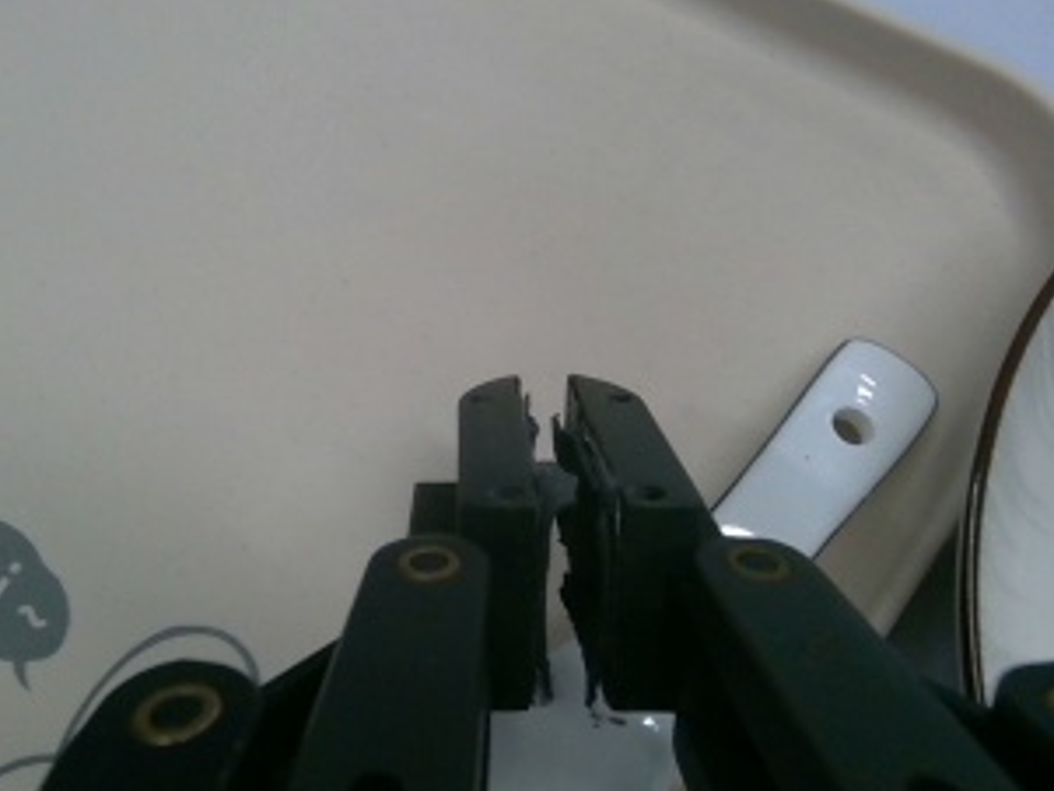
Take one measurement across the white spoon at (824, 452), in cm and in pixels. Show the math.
Real size ≈ 1.5 cm
Edge pixels: (785, 422), (871, 488)
Size in the image = √((871 − 785)² + (488 − 422)²) = 108 px
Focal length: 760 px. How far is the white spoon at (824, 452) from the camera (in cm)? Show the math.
Distance from the camera = focal length × real size ÷ size in the image = 760 × 1.5 ÷ 108 = 10.6 cm
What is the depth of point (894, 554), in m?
0.118
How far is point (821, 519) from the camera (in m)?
0.110
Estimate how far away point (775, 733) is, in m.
0.053
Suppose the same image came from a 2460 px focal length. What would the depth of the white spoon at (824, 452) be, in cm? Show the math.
Distance from the camera = focal length × real size ÷ size in the image = 2460 × 1.5 ÷ 108 = 34.2 cm
